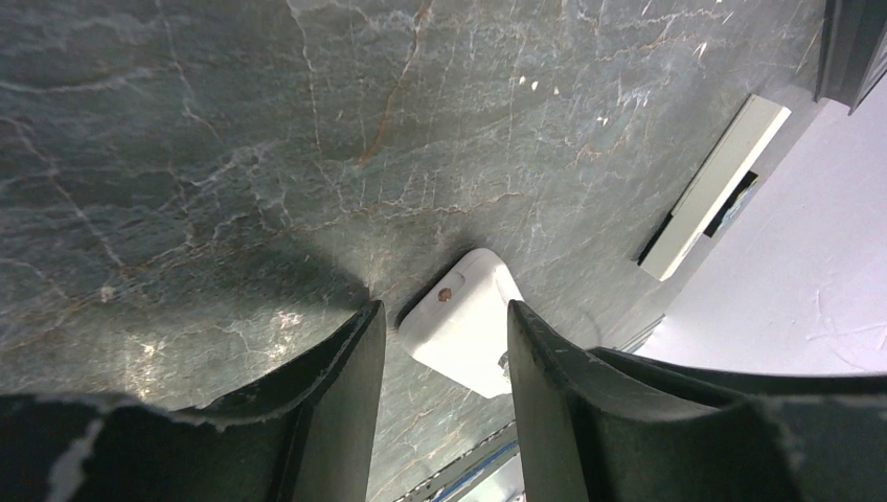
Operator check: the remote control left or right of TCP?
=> Right.
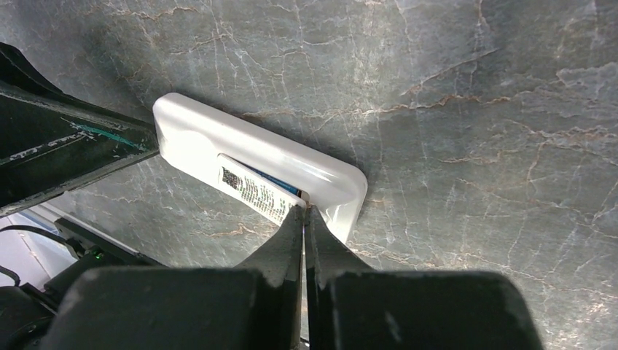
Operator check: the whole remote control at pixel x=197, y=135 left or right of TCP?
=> Left.
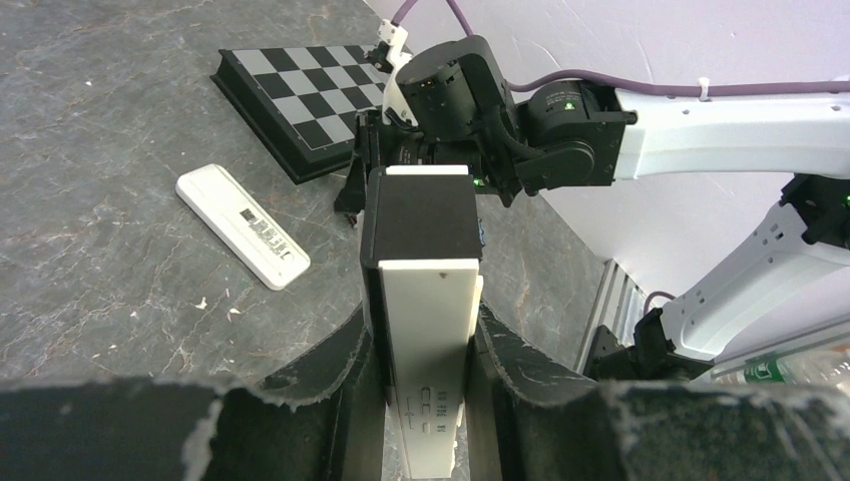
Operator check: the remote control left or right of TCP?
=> Left.
